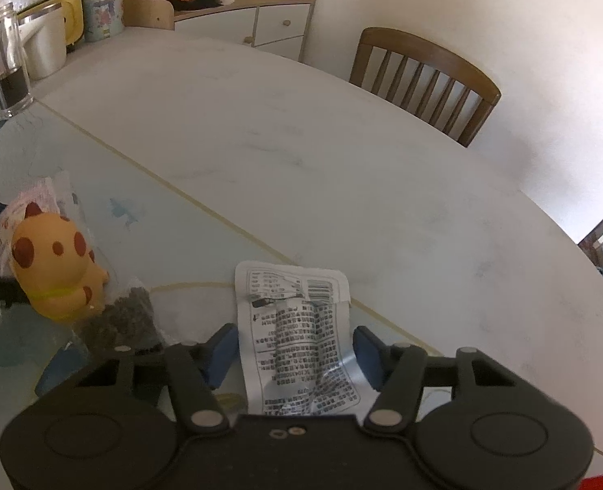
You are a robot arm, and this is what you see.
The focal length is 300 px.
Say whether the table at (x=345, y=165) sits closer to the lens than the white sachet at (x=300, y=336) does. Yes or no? no
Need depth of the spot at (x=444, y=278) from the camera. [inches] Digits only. 8.6
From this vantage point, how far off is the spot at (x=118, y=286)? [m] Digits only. 0.166
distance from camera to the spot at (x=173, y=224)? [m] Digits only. 0.200
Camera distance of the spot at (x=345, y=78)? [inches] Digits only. 38.1
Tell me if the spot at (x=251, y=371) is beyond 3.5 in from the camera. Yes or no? yes
